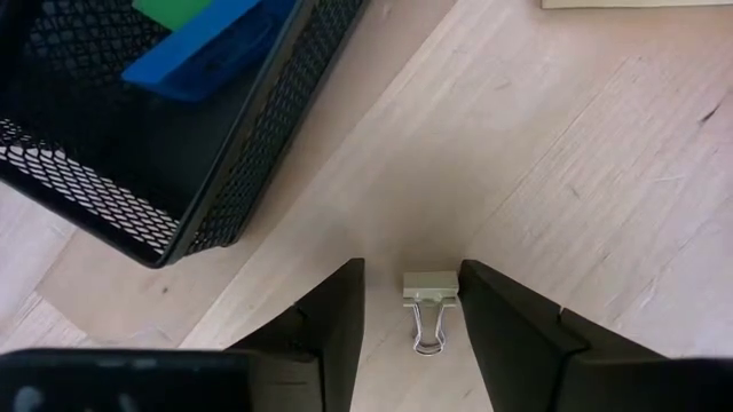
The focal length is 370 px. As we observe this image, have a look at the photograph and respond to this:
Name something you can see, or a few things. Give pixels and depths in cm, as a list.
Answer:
- small silver binder clip (427, 303): 10.5 cm

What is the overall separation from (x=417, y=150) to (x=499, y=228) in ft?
0.103

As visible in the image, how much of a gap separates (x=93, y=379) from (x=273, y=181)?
73mm

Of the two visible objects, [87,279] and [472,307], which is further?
[87,279]

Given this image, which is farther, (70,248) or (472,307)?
(70,248)

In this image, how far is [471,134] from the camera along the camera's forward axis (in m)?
0.101

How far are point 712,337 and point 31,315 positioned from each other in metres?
0.199

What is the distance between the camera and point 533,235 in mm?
102

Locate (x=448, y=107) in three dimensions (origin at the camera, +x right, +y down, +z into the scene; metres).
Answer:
(0.021, -0.028, 0.100)

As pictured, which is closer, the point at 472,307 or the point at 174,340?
the point at 472,307

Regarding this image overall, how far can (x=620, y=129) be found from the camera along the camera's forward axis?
0.323 feet

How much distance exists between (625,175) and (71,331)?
16.7cm

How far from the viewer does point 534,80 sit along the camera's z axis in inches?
3.88

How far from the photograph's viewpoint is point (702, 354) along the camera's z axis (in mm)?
103

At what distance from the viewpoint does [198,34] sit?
0.086 meters

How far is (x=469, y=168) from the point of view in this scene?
0.102 meters

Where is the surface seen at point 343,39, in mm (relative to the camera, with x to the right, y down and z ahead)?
(-7, -45, 97)

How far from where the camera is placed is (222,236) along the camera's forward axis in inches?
3.65
